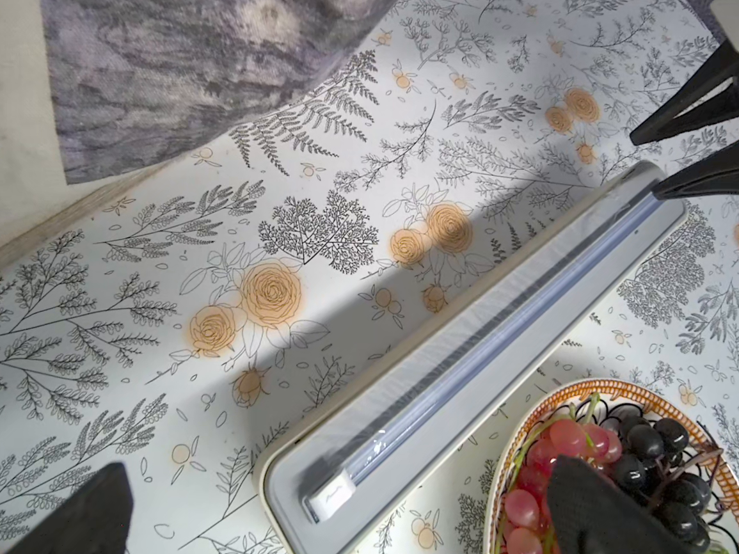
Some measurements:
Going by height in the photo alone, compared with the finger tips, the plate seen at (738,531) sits lower.
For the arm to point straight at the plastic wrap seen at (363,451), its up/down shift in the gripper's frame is 0.089 m down.
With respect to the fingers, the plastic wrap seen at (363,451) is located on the right.
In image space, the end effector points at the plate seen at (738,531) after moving down.
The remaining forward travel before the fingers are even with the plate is 0.105 m.
